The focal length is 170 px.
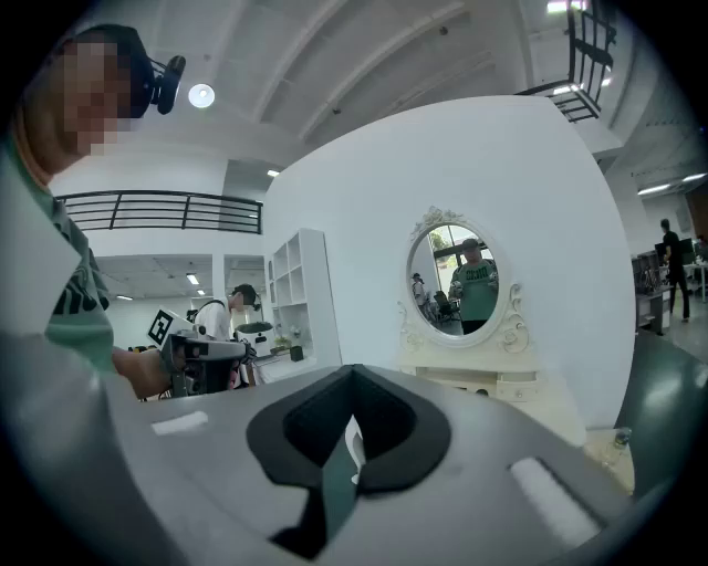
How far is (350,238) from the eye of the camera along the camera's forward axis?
123.9 cm

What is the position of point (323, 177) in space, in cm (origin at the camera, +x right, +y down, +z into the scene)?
(-31.9, -104.4, 149.7)

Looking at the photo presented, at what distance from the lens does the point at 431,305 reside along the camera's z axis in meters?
0.841

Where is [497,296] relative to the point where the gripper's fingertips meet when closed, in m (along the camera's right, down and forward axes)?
(0.617, 0.011, 0.488)

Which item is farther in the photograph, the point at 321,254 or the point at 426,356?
the point at 321,254

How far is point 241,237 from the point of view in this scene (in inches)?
112.87

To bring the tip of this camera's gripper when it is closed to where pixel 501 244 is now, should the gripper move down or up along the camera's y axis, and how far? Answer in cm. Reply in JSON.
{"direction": "up", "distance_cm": 21.0}

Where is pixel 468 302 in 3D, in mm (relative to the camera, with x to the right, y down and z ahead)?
(535, 97, 705)

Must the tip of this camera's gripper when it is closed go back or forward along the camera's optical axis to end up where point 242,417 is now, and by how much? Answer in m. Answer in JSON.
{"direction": "back", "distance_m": 0.061}

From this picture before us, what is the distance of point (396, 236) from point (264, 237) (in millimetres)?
2824

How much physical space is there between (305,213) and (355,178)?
0.786m

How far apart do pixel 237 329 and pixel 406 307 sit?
2.340m

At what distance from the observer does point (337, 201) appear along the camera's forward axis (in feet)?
4.398

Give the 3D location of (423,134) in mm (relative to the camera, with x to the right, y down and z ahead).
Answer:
(405, -886, 769)

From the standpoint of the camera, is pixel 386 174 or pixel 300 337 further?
pixel 300 337

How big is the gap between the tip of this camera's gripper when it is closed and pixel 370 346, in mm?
1090

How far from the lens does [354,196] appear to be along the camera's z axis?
1.195 m

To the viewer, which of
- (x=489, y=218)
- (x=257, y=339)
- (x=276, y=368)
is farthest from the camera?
(x=257, y=339)

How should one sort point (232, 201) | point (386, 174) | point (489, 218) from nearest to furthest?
point (489, 218) → point (386, 174) → point (232, 201)

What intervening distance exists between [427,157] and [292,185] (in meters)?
1.894

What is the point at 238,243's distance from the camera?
2.803 m

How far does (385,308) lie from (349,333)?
16.38 inches

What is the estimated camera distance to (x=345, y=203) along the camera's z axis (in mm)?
1268

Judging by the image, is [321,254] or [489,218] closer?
[489,218]

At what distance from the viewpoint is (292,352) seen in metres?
1.282

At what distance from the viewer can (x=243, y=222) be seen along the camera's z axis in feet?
10.606

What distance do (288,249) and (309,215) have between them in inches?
18.62
